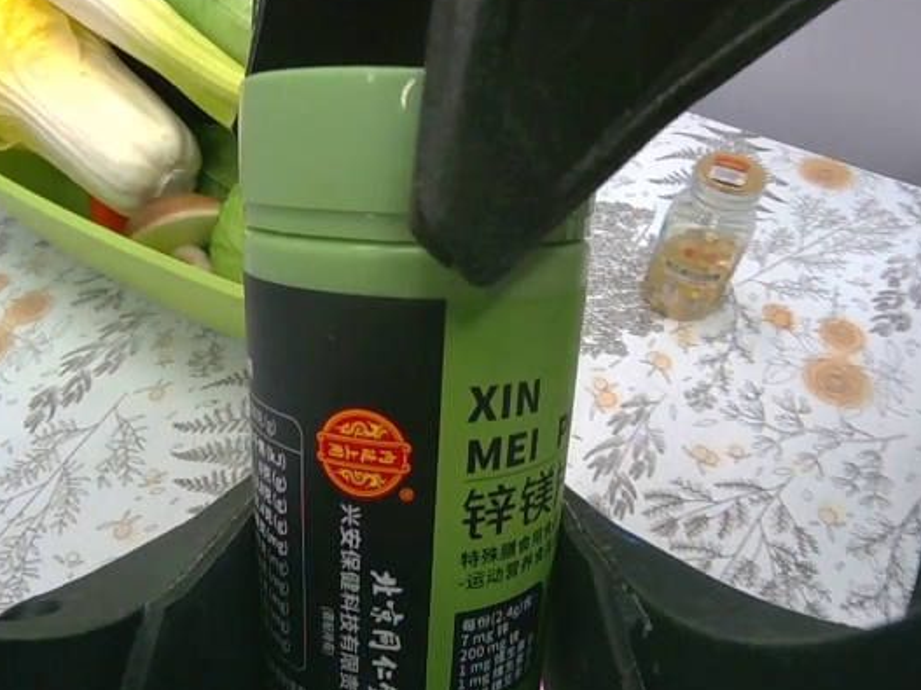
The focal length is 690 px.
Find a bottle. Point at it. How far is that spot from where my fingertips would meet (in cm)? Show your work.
Where the fingertips would meet: at (406, 482), depth ≈ 14.9 cm
Bottle: at (413, 392), depth ≈ 8.2 cm
Forward = object depth - fingertip depth = 8.2 - 14.9 = -6.7 cm
Right of the fingertips ≈ 0.1 cm
Down from the fingertips ≈ -1.9 cm
Distance = √(forward² + right² + down²) = √((-6.7)² + 0.1² + (-1.9)²) = 7.0 cm
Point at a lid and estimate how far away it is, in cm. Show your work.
Pixel: (327, 131)
Opposite edges: (326, 237), (332, 67)
Apparent span = √((332 - 326)² + (237 - 67)²) = 170 px
Real span ≈ 1.8 cm
Depth = focal length × real span / apparent span = 690 × 1.8 / 170 = 7.3 cm
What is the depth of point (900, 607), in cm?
32.8
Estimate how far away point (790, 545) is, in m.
0.347
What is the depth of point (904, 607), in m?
0.328
